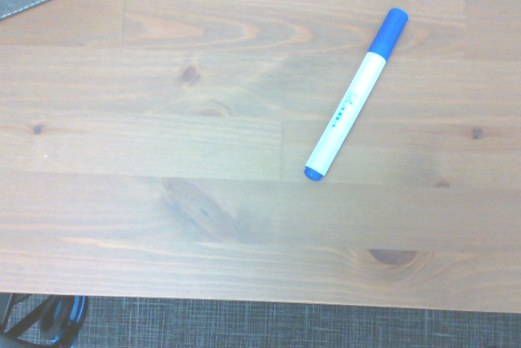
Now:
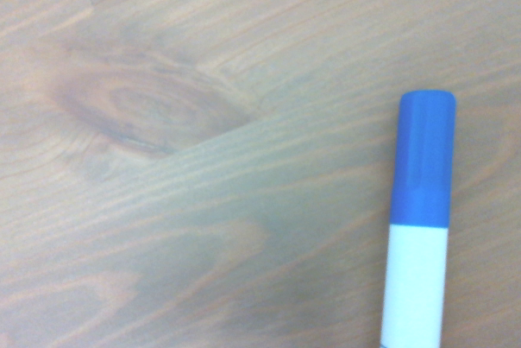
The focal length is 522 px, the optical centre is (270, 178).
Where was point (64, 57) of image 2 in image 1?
out of view
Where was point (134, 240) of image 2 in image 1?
[263, 17]
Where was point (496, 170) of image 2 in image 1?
[405, 49]
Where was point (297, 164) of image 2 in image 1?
[335, 16]
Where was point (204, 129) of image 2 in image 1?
out of view
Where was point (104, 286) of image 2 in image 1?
[246, 29]
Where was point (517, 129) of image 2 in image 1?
[420, 38]
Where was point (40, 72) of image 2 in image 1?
out of view
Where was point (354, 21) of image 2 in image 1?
out of view
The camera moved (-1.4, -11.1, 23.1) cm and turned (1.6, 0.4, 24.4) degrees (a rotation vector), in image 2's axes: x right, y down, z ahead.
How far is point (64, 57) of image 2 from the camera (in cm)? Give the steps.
In image 1: out of view, so can't triangulate
Depth ≈ 15.2 cm
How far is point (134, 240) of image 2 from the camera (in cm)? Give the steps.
In image 1: (263, 17)
Lens distortion: small
Corrected for the turn = (263, 17) rotated by (-1.6, -0.4, -24.4) degrees = (197, 50)
Disparity in y = 50 - 240 = -190 px
Pixels from centre = 50 - 178 = -128 px
Depth = (focal length * move down - pixels from centre * move ahead) / disparity = (522 * (-11.1) - (-128) * 23.1) / (-190) = (-5794.2 - (-2956.8)) / (-190) = -2837.4 / (-190) = 14.9 cm
